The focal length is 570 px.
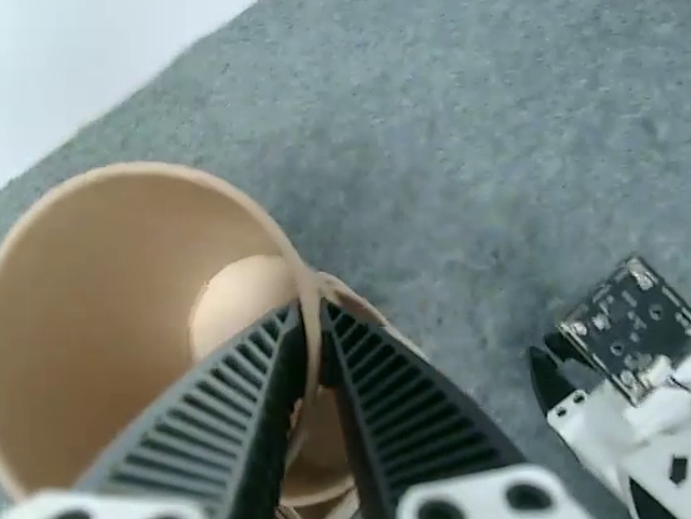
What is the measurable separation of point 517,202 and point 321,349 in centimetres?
27.4

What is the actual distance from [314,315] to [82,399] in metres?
0.08

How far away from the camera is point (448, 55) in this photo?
0.40 m

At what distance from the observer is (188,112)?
1.276 ft

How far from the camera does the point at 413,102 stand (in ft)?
1.27

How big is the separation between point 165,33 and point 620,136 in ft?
1.09

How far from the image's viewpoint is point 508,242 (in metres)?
0.36

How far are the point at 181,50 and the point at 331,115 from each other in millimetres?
120

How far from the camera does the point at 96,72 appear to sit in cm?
41.1

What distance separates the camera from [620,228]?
1.174ft

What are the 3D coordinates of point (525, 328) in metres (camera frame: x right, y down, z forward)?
(0.108, 0.041, 0.339)

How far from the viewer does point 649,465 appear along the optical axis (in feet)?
0.68

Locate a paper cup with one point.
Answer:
(92,310)

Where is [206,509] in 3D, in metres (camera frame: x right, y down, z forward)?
(-0.018, 0.033, 0.077)

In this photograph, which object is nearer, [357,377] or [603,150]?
[357,377]

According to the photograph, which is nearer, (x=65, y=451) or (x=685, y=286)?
(x=65, y=451)

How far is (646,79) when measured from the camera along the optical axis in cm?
39.0

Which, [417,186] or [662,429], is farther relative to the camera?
[417,186]
